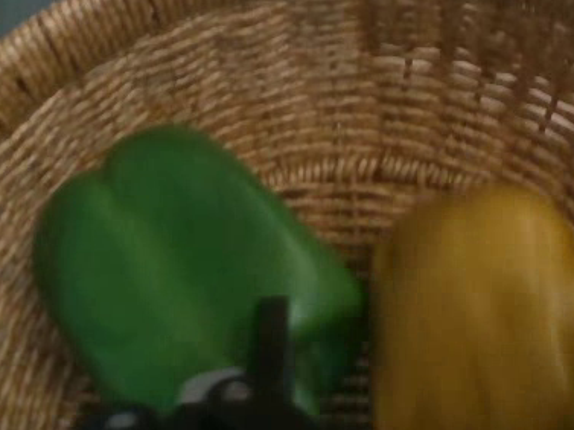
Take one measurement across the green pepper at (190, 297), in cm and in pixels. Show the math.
Physical size: about 6.4 cm
Endpoints: (100, 390), (282, 203)
Apparent size = sqrt((282 - 100)^2 + (390 - 203)^2) = 261 px
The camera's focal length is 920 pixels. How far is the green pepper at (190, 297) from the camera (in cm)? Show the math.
Depth = focal length * physical size / apparent size = 920 * 6.4 / 261 = 22.6 cm
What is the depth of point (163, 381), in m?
0.220
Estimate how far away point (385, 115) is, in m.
0.281
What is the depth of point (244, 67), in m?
0.274
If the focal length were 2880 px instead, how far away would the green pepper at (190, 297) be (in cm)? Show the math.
Depth = focal length * physical size / apparent size = 2880 * 6.4 / 261 = 70.6 cm
